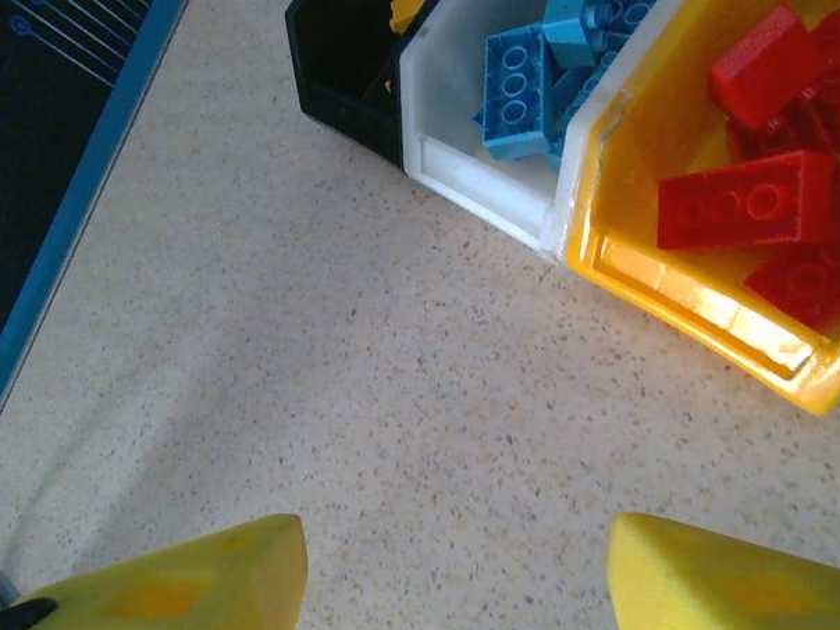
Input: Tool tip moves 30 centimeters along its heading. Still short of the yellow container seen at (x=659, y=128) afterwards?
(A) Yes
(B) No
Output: B
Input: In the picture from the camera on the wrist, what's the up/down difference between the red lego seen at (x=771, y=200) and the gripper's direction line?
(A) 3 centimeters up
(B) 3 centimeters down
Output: A
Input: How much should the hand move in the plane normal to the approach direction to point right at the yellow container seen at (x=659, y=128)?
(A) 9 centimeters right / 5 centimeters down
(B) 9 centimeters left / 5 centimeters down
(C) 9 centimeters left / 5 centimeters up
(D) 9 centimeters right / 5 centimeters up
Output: D
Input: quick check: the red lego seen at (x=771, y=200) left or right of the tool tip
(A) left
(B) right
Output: B
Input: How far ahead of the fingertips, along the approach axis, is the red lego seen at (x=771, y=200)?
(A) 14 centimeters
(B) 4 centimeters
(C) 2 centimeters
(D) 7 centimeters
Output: A
